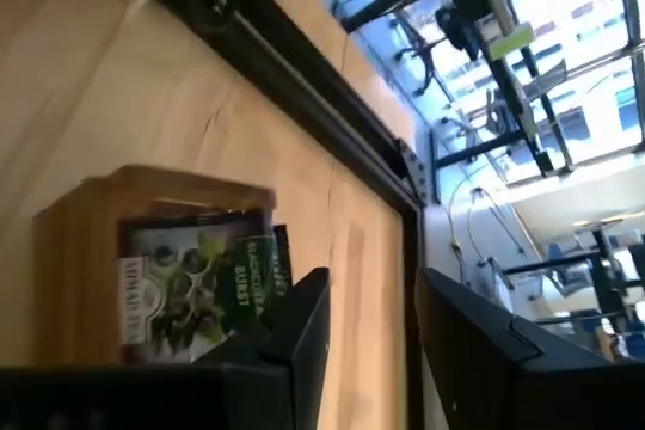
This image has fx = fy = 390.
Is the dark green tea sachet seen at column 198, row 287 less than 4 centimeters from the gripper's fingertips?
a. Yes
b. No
b
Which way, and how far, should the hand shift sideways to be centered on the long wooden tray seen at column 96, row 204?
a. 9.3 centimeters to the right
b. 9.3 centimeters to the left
b
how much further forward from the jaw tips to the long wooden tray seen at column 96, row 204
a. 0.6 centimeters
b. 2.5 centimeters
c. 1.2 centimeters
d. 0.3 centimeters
b
